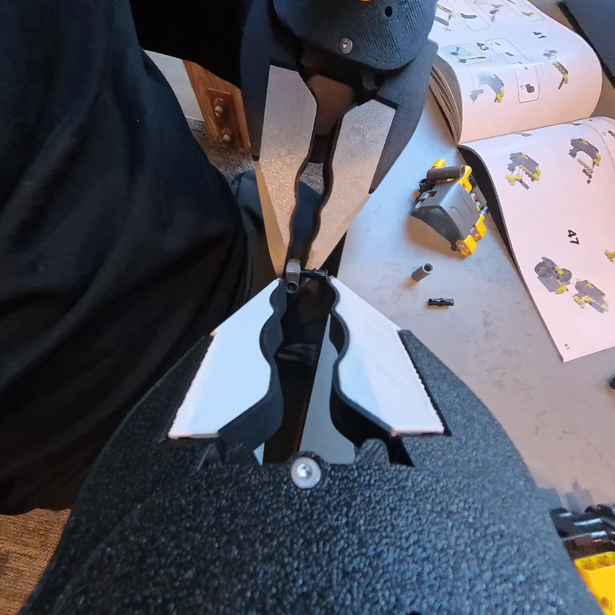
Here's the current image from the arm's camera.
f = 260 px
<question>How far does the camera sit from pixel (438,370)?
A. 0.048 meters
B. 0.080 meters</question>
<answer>B</answer>
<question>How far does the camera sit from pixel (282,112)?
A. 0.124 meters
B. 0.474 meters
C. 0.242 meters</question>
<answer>A</answer>
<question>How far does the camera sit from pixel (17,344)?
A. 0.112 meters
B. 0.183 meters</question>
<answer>A</answer>
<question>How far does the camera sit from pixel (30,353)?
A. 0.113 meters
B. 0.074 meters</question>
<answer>A</answer>
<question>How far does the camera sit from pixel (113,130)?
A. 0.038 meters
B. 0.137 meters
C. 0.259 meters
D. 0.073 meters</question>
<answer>B</answer>
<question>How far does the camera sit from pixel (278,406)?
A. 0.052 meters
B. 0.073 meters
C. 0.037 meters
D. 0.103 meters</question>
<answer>B</answer>
